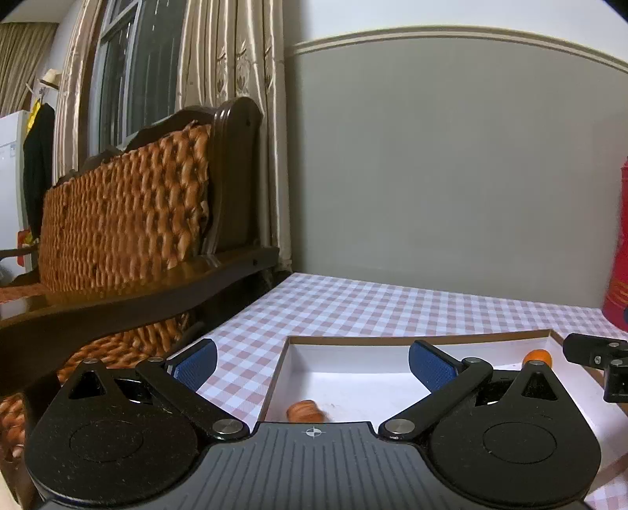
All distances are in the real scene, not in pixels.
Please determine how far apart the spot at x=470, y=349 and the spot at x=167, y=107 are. 132.1 cm
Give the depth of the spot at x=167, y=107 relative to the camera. 99.4 cm
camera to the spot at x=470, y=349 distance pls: 28.5 cm
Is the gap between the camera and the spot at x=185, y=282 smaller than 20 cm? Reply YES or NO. NO
